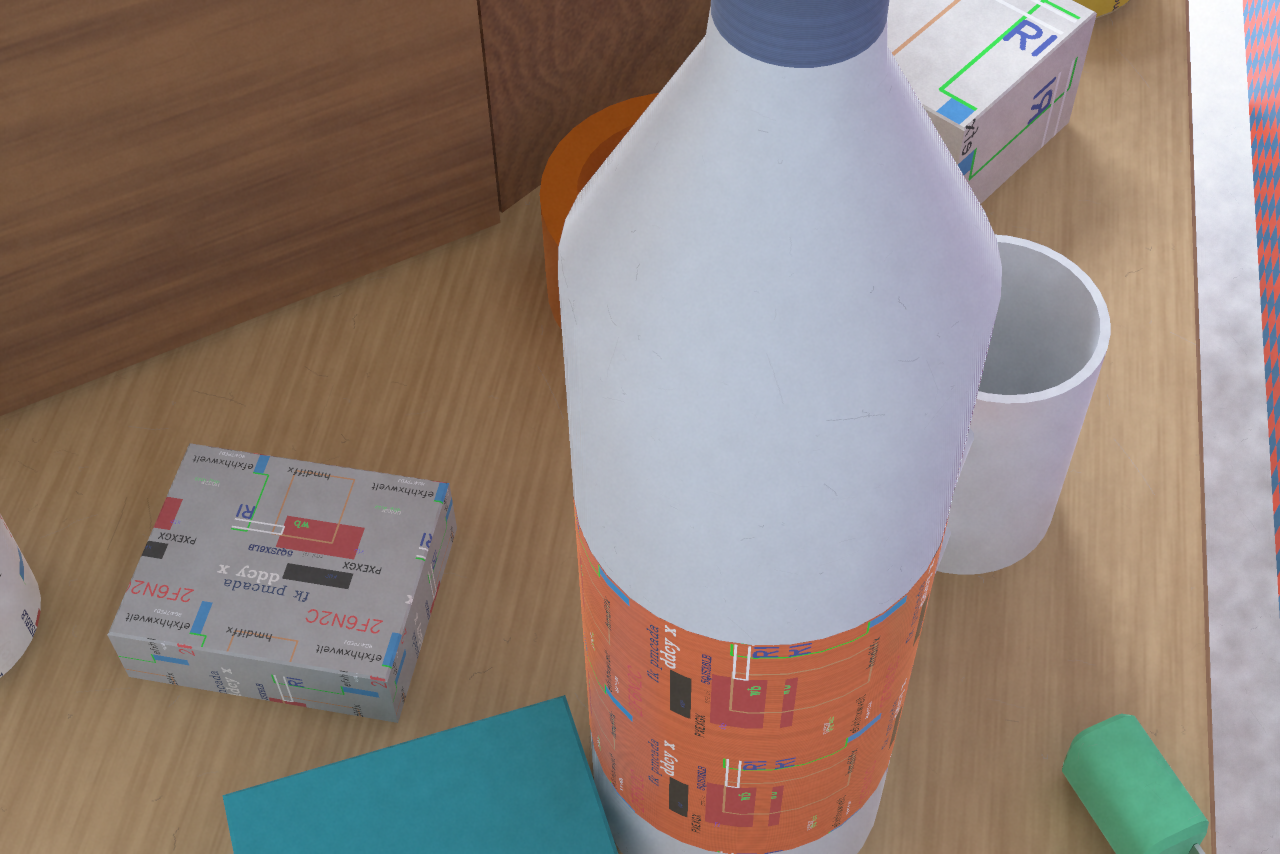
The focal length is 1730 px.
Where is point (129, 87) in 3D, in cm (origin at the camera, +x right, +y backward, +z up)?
(-15.8, -53.7, 10.5)

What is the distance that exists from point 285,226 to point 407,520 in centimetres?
12.7

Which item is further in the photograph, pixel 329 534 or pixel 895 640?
pixel 329 534

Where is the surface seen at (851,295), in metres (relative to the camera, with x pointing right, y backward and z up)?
(0.038, -0.308, 0.023)

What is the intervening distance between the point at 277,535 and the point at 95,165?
13.1cm

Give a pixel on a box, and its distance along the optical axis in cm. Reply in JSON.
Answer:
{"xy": [287, 582], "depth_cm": 53.9}

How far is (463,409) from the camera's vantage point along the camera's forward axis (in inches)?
24.21

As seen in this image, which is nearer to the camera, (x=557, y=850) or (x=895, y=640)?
(x=895, y=640)

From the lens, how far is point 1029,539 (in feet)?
1.859

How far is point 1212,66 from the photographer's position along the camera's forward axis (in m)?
2.052

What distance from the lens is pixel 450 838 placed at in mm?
480

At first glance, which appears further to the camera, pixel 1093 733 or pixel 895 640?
pixel 1093 733

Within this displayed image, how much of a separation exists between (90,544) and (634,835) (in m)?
0.217

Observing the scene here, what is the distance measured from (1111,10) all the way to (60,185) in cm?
43.5

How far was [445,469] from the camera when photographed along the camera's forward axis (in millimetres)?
599

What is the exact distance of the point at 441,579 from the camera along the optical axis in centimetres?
57.2

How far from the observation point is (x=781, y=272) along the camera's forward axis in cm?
30.4

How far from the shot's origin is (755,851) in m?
0.471
